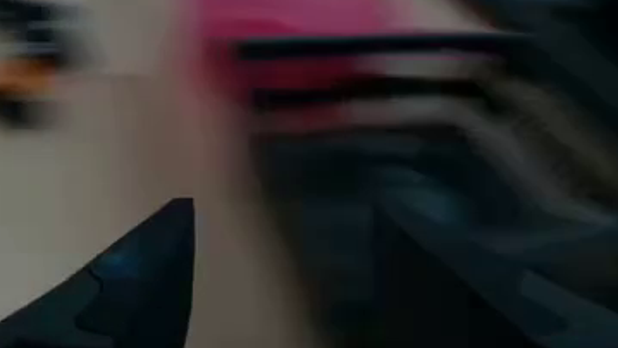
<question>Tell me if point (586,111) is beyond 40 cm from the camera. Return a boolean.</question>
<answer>false</answer>
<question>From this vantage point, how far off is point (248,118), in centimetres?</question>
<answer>25.4 cm</answer>
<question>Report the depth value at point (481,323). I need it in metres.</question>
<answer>0.073 m</answer>
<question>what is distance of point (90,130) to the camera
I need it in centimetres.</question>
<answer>24.1 cm</answer>
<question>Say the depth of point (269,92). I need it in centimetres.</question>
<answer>24.3 cm</answer>
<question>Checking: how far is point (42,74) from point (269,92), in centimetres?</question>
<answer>10.8 cm</answer>
